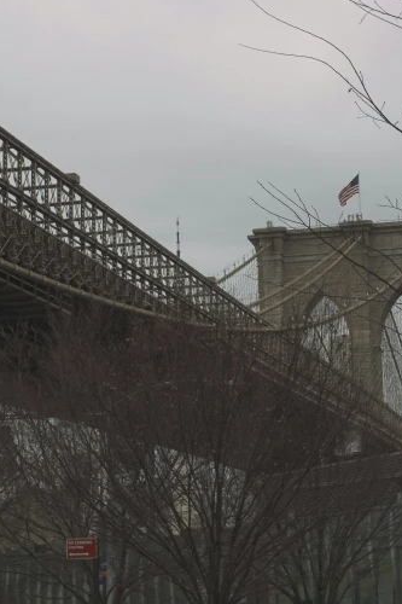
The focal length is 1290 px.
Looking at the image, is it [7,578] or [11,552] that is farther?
[7,578]

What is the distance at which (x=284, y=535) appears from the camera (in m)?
21.7

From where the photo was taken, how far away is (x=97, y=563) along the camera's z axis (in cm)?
1707

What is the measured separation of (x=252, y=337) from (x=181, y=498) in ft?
28.3

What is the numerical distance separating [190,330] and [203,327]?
88.4 inches

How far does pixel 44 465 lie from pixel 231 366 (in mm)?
5877

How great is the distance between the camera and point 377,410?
38994 mm

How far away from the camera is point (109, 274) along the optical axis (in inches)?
2196

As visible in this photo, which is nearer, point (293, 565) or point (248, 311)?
point (293, 565)

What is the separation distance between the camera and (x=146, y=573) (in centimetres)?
2843

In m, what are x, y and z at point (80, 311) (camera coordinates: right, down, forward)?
(-4.44, 0.33, 47.47)

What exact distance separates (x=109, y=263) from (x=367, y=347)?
1249 centimetres

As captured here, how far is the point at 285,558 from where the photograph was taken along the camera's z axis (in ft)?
82.9

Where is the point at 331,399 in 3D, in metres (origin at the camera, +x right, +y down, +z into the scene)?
(2.91, 2.17, 28.66)

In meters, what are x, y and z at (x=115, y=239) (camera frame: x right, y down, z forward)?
(-4.05, -2.94, 60.77)

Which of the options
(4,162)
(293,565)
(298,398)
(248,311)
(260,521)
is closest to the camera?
(260,521)

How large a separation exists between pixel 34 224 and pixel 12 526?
20.9 meters

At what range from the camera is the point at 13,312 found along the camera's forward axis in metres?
52.6

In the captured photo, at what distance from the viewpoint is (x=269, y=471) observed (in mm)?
21191

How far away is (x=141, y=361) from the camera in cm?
2645

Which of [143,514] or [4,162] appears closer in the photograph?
[143,514]

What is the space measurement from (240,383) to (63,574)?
14.7m

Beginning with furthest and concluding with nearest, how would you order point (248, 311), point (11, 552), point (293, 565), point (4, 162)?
point (248, 311), point (4, 162), point (11, 552), point (293, 565)
